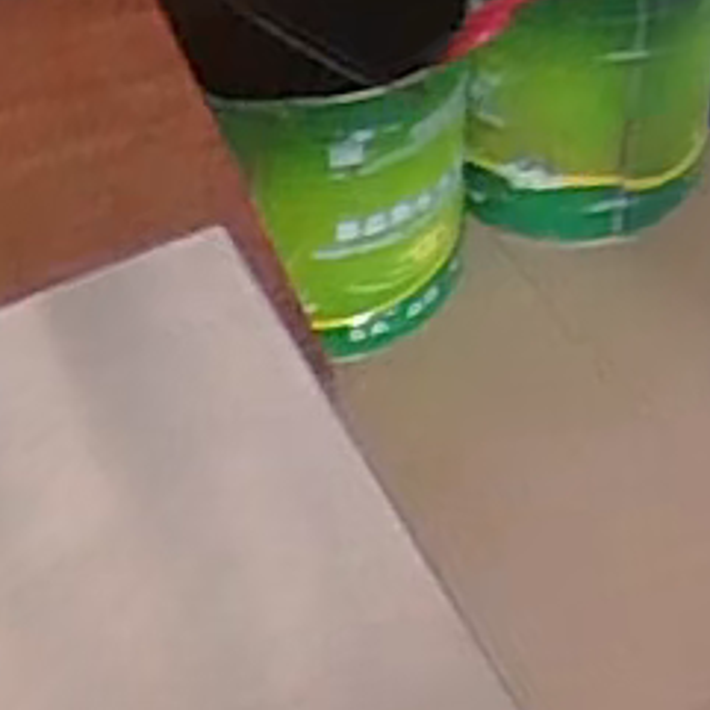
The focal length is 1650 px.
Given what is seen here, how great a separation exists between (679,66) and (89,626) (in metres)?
0.937

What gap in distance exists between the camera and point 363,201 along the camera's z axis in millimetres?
1294

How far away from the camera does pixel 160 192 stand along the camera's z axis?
1089mm

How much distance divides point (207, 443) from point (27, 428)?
0.068 m

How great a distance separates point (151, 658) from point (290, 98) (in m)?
0.692

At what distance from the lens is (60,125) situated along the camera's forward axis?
107.6 cm

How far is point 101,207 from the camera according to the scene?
1089mm

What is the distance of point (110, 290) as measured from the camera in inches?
25.83

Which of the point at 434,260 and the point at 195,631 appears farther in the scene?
the point at 434,260

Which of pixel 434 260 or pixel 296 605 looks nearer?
pixel 296 605

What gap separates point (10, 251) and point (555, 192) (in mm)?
545

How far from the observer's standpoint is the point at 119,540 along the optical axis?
595 millimetres

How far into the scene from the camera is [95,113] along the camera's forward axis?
42.42 inches

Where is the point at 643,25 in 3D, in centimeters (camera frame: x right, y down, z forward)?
(22.8, -26.0, 132.0)

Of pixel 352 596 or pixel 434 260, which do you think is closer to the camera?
pixel 352 596

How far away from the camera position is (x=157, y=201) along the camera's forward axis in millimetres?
1090

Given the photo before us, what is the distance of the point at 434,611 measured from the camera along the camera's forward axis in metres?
0.552

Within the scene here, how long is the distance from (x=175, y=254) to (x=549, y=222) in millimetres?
848

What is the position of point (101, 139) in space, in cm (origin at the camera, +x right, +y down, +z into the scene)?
(-16.5, -13.9, 107.9)

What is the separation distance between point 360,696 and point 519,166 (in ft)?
3.036

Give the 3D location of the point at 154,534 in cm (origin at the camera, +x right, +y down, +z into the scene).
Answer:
(-7.3, 6.5, 59.8)
